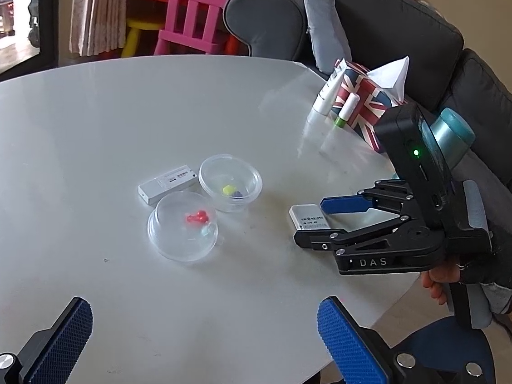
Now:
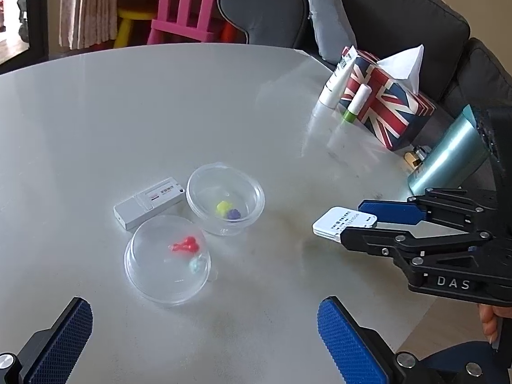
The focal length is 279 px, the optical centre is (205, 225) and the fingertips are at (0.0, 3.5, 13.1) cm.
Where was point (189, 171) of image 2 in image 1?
[200, 160]
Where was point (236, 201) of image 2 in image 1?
[238, 185]
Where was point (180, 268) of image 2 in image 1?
[194, 233]
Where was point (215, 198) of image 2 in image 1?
[222, 183]
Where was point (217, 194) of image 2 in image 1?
[223, 180]
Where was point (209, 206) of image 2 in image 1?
[217, 188]
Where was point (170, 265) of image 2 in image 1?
[185, 232]
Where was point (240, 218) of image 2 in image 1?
[242, 196]
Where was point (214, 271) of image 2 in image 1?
[220, 237]
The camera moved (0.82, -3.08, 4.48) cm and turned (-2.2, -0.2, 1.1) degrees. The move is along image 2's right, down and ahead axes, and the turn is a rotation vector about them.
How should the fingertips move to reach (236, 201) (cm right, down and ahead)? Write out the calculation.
Same point in image 1: (238, 185)
Lens distortion: small
Corrected for the turn = (238, 185) rotated by (2.2, 0.2, -1.1) degrees = (238, 173)
Shift in y = 173 - 201 = -28 px
Pixels from centre = 173 - 225 = -52 px
Depth = (focal length * move down - pixels from centre * move ahead) / shift = (279 * (-3.08) - (-52) * 4.48) / (-28) = (-859.32 - (-232.96)) / (-28) = -626.36 / (-28) = 22.4 cm
Right of the camera = (x - centre x) * depth / focal length = (236 - 205) * 22.4 / 279 = 2.5 cm
Down from the camera = (y - centre y) * depth / focal length = (201 - 225) * 22.4 / 279 = -1.9 cm
From the fingertips = (right, down, depth) - fingertips = (2.5, -1.9, 22.4) - (0.0, 3.5, 13.1) = (2.5, -5.4, 9.3) cm
Would the fingertips close on that exact spot? no
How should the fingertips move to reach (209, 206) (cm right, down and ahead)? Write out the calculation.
Same point in image 1: (217, 188)
Lens distortion: small
Corrected for the turn = (217, 188) rotated by (2.2, 0.2, -1.1) degrees = (217, 177)
Shift in y = 177 - 206 = -29 px
Pixels from centre = 177 - 225 = -48 px
Depth = (focal length * move down - pixels from centre * move ahead) / shift = (279 * (-3.08) - (-48) * 4.48) / (-29) = (-859.32 - (-215.04)) / (-29) = -644.28 / (-29) = 22.2 cm
Right of the camera = (x - centre x) * depth / focal length = (209 - 205) * 22.2 / 279 = 0.3 cm
Down from the camera = (y - centre y) * depth / focal length = (206 - 225) * 22.2 / 279 = -1.5 cm
From the fingertips = (right, down, depth) - fingertips = (0.3, -1.5, 22.2) - (0.0, 3.5, 13.1) = (0.3, -5.0, 9.1) cm
Would the fingertips close on that exact spot? no
